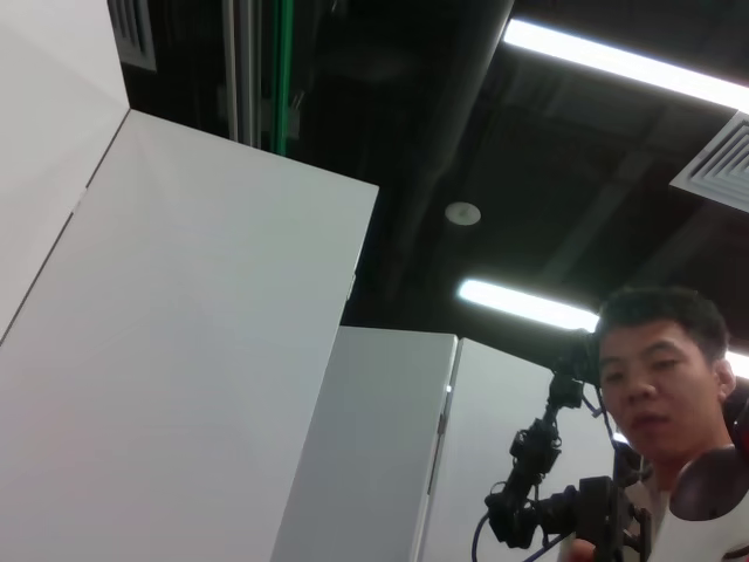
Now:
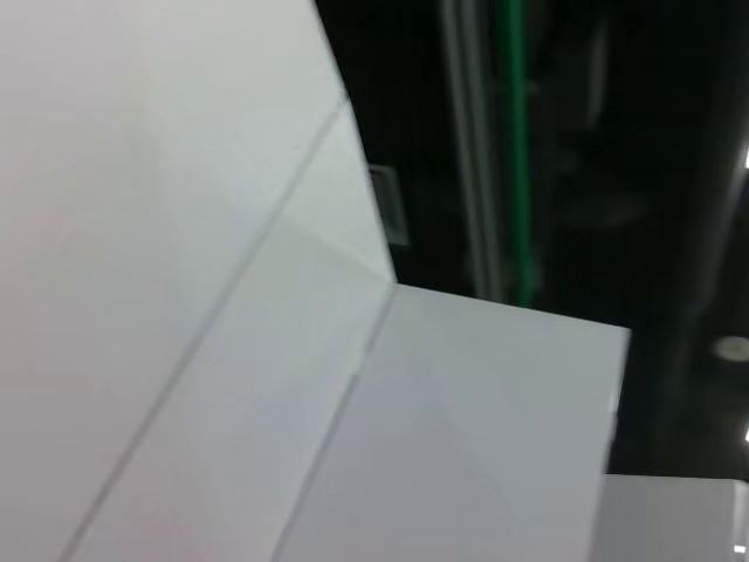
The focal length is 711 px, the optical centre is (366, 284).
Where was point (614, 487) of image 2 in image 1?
[346, 338]
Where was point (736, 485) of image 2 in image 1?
[454, 338]
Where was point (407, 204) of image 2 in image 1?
[157, 20]
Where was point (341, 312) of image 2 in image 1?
[53, 132]
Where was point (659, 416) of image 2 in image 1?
[390, 270]
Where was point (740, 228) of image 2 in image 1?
[483, 100]
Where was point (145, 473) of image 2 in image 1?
out of view
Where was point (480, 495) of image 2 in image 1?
[211, 350]
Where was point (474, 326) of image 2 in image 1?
[220, 167]
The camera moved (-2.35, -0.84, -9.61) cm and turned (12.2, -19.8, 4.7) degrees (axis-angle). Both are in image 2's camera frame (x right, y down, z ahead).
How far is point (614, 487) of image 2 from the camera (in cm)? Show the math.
Same point in image 1: (346, 338)
Lens distortion: small
Corrected for the turn = (346, 338) rotated by (-12.2, 19.8, -4.7) degrees = (617, 495)
Shift in y = 495 - 487 = 8 px, too small to triangulate
Estimated depth ≈ 156.8 cm
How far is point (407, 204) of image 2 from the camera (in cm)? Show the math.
Same point in image 1: (157, 20)
Lens distortion: small
Corrected for the turn = (157, 20) rotated by (-12.2, 19.8, -4.7) degrees = (400, 197)
Shift in x = 400 - 407 = -7 px, too small to triangulate
Estimated depth ≈ 277.3 cm
